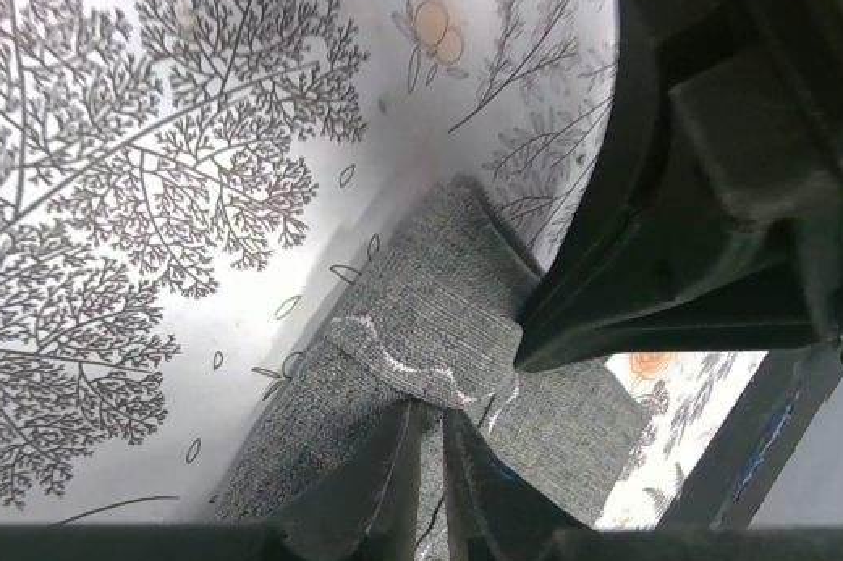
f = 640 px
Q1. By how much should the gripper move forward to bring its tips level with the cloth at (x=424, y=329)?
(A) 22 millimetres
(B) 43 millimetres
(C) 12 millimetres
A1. (A)

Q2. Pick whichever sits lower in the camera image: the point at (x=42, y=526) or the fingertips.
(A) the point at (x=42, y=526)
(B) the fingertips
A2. (A)

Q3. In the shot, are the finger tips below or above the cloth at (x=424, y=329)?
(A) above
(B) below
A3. (B)

